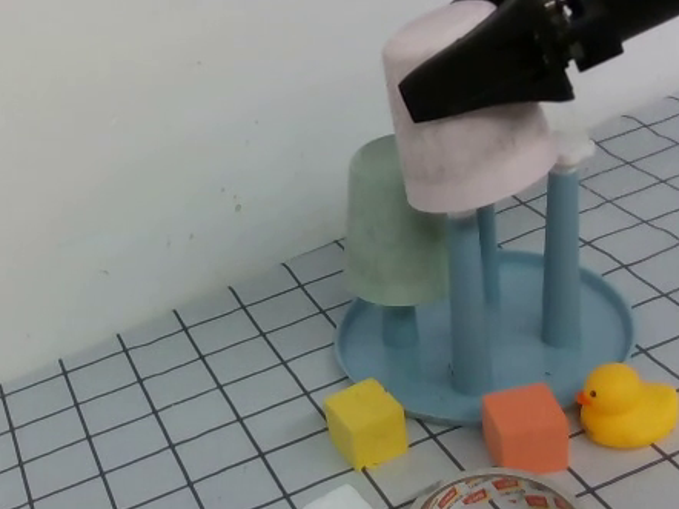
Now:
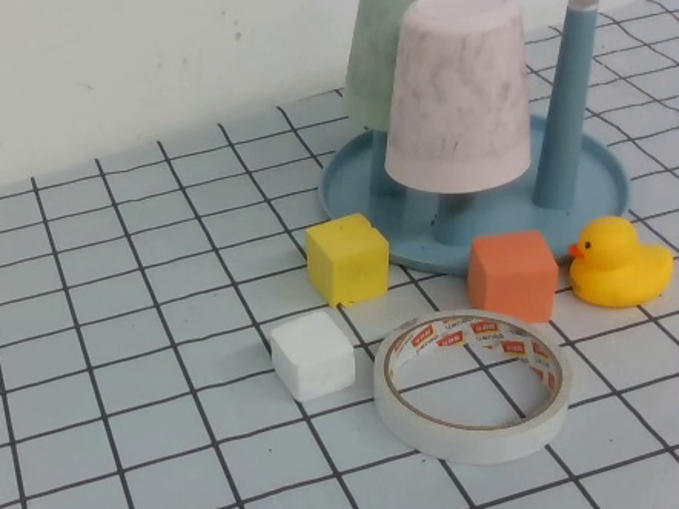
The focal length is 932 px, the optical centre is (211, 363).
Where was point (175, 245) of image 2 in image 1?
[202, 418]
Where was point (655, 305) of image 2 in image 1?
[667, 441]
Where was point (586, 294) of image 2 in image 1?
[599, 437]
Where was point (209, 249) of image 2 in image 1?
[234, 420]
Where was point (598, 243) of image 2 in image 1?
[602, 392]
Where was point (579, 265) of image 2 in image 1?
[588, 411]
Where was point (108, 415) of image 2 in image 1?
out of view
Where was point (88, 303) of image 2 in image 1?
[125, 488]
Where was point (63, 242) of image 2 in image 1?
[95, 425]
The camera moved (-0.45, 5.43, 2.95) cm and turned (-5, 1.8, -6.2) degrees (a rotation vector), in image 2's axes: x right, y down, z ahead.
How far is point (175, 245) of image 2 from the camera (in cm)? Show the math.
Match in image 1: (202, 418)
Lens distortion: small
Without the rotation = (202, 418) rotated by (5, -1.8, 6.2) degrees = (171, 334)
Parallax in y = 334 - 245 = 89 px
Pixels from centre = 334 - 363 = -29 px
Depth = (focal length * move down - pixels from centre * move ahead) / parallax = (932 * 5.43 - (-29) * 2.95) / 89 = (5060.76 - (-85.55)) / 89 = 5146.31 / 89 = 57.8 cm
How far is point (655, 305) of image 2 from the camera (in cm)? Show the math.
Match in image 1: (667, 441)
Lens distortion: small
Without the rotation = (667, 441) rotated by (5, -1.8, 6.2) degrees = (622, 405)
Parallax in y = 405 - 305 = 100 px
Pixels from centre = 405 - 363 = 42 px
Depth = (focal length * move down - pixels from centre * move ahead) / parallax = (932 * 5.43 - 42 * 2.95) / 100 = (5060.76 - 123.9) / 100 = 4936.86 / 100 = 49.4 cm
